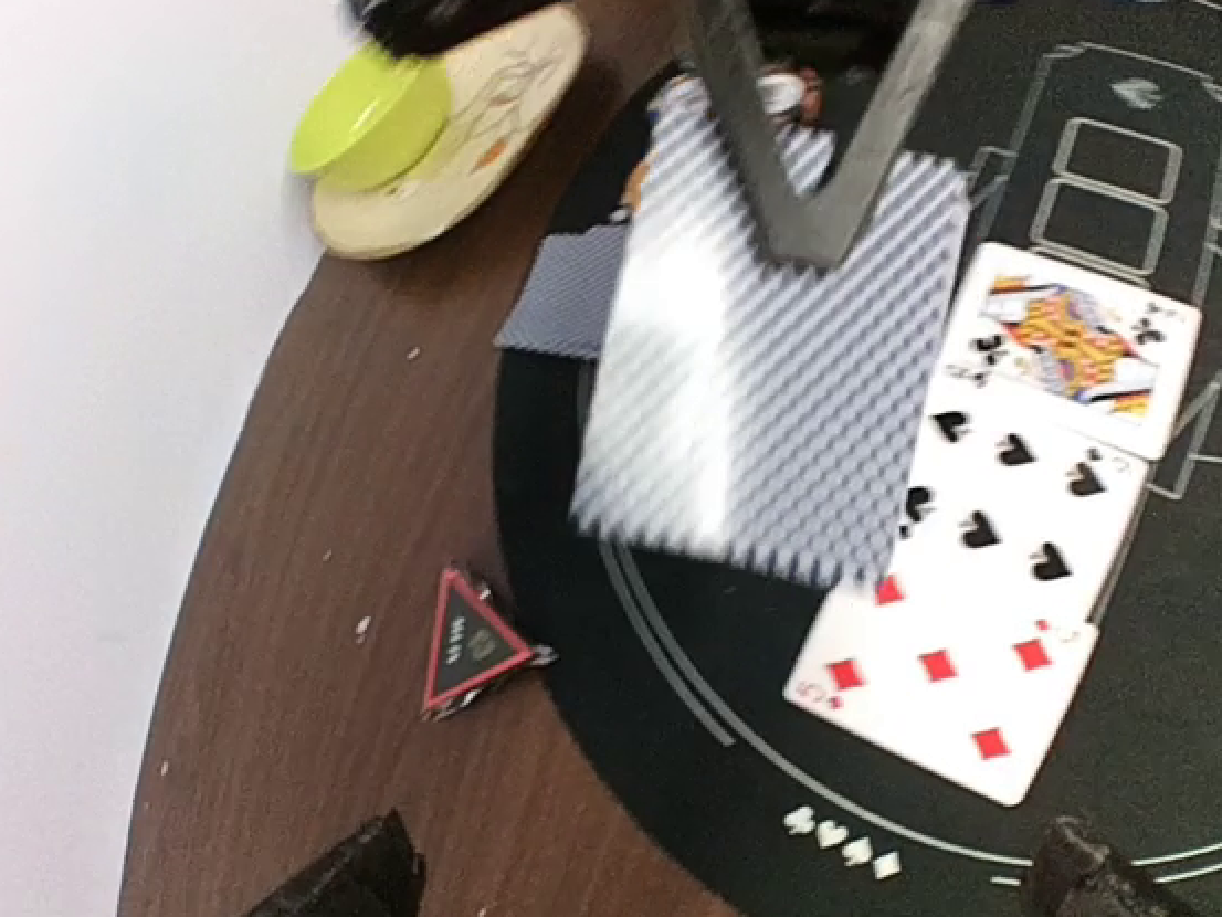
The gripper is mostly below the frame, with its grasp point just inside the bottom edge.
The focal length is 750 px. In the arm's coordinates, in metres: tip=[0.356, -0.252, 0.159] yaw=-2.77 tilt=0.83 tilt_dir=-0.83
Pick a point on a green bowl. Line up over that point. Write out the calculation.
Green bowl: at (401, 122)
Spot straight below the gripper: (888, 792)
Gap right in the image ≈ -0.218 m
Gap up in the image ≈ 0.317 m
Image right, in the arm's axes = (cos(yaw), sin(yaw)) = (cos(-2.77), sin(-2.77)) = (-0.932, -0.363)
Image up, in the arm's axes = (-sin(yaw), cos(yaw)) = (0.363, -0.932)
Move = gap right · image right + gap up · image up = -0.218 · (-0.932, -0.363) + 0.317 · (0.363, -0.932) = (0.318, -0.216) m
New position = tip + move = (0.356, -0.252) + (0.318, -0.216) = (0.674, -0.468) m
Distance to move = √(0.318² + (-0.216)²) = 0.384 m
Lined up before moving (within 0.02 m)? 0.384 ≥ 0.02, so no
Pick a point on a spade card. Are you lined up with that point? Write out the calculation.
Spade card: at (1094, 350)
Spot straight below the gripper: (888, 792)
Gap right in the image ≈ 0.084 m
Gap up in the image ≈ 0.141 m
Image right, in the arm's axes = (cos(yaw), sin(yaw)) = (cos(-2.77), sin(-2.77)) = (-0.932, -0.363)
Image up, in the arm's axes = (-sin(yaw), cos(yaw)) = (0.363, -0.932)
Move = gap right · image right + gap up · image up = 0.084 · (-0.932, -0.363) + 0.141 · (0.363, -0.932) = (-0.027, -0.162) m
New position = tip + move = (0.356, -0.252) + (-0.027, -0.162) = (0.329, -0.414) m
Distance to move = √((-0.027)² + (-0.162)²) = 0.164 m
Lined up (within 0.02 m)? 0.164 ≥ 0.02, so no
